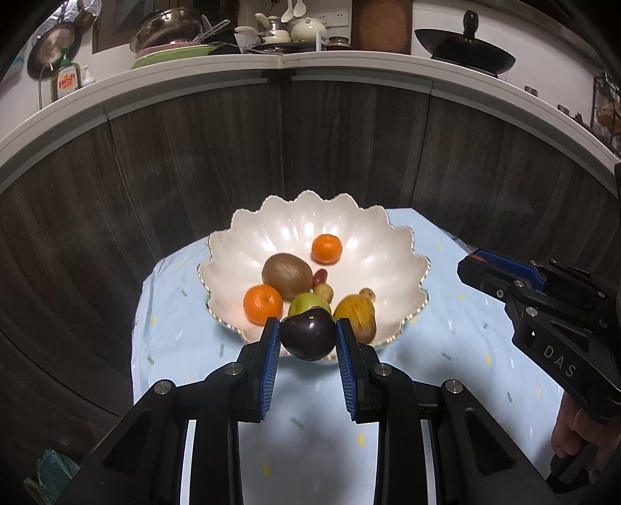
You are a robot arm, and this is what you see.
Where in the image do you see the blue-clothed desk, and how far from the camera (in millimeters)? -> <446, 342>, 258 millimeters
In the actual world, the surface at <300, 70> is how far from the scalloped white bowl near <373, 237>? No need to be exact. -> Somewhere around 459 millimeters.
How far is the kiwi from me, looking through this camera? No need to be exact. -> About 279 millimeters from the camera.
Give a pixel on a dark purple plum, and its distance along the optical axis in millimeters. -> <309, 337>, 110 millimeters
